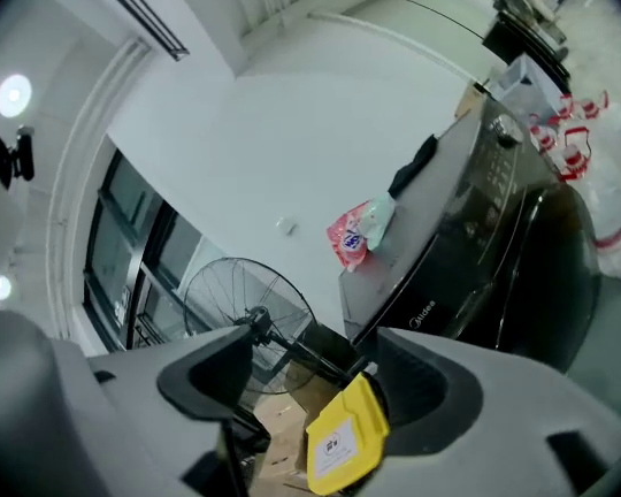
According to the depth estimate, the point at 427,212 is 27.1 cm from the camera.
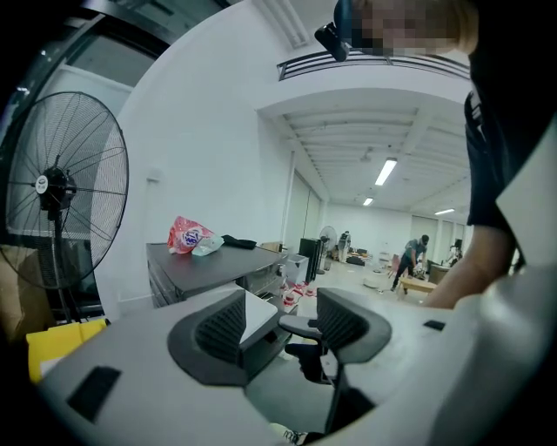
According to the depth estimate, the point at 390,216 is 434.3 cm from the camera.
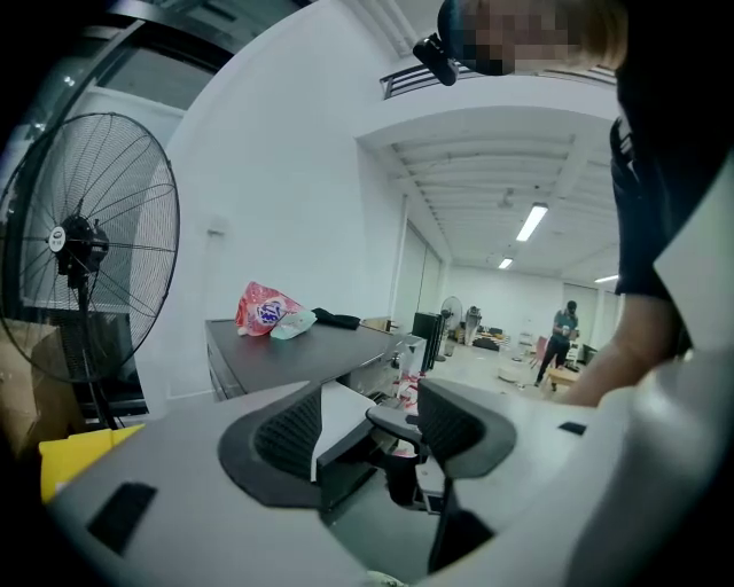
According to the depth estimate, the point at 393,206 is 216.3 cm from the camera.
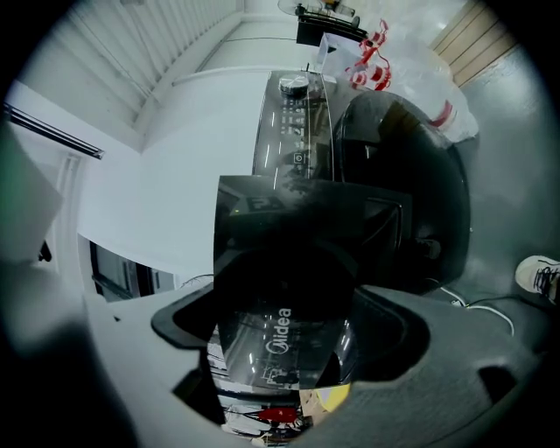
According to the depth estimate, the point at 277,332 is 9.1 cm from the camera.
